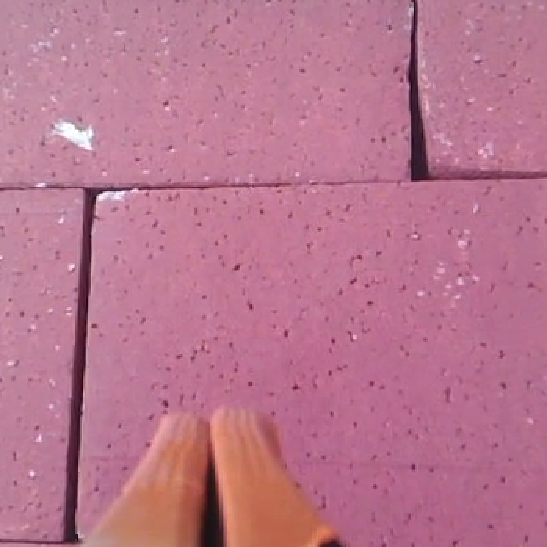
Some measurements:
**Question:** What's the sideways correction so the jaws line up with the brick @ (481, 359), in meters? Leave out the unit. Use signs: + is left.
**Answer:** -0.084

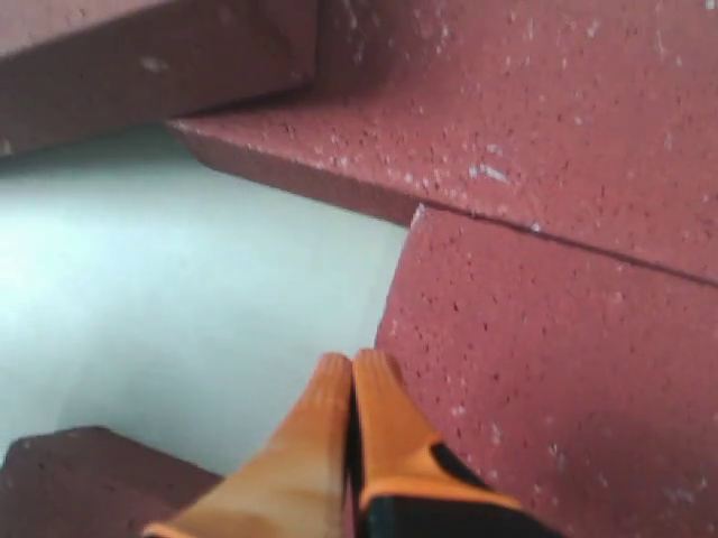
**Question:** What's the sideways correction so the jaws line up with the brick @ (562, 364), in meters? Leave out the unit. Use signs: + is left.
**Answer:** -0.067

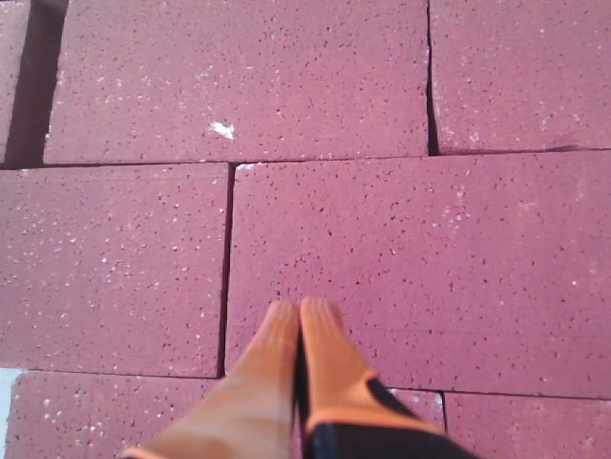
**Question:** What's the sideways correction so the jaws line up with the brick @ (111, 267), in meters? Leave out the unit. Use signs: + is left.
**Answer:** 0.110

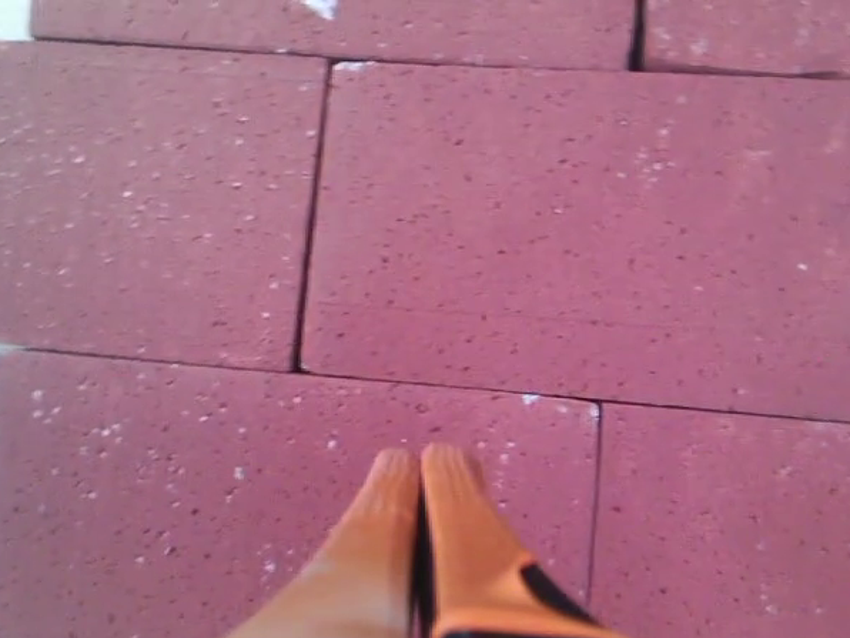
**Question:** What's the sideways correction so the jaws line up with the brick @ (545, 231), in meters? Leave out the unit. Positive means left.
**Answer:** -0.045

